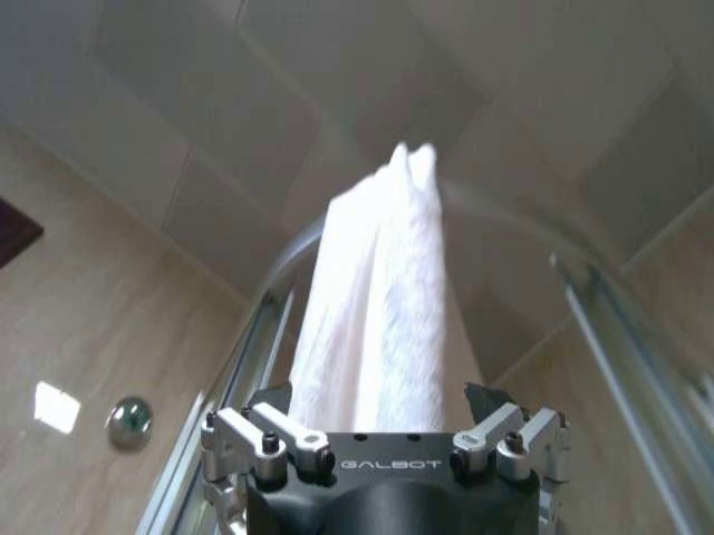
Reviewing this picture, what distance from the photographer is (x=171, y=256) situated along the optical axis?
1154 millimetres

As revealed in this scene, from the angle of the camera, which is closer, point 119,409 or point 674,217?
point 119,409

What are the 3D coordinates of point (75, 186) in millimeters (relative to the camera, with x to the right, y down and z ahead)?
(-857, -197, 1083)

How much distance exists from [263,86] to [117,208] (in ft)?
1.901

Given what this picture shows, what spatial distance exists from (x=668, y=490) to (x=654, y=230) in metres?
0.857

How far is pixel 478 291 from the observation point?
1.117m

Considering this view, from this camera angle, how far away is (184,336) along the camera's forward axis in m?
1.035

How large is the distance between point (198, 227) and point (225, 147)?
0.236 m

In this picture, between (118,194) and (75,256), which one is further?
(118,194)

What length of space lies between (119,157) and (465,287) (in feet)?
3.559

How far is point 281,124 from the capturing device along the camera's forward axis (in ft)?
3.230

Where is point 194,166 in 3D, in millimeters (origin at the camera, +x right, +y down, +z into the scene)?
(-486, -237, 1063)

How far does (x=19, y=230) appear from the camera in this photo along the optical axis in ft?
3.000

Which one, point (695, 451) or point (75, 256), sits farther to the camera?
point (75, 256)

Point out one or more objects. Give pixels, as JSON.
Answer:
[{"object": "hanging towel", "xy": [379, 307]}]

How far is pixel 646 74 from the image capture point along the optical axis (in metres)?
0.858

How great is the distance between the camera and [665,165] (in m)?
0.937

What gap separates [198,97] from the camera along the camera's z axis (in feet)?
3.220
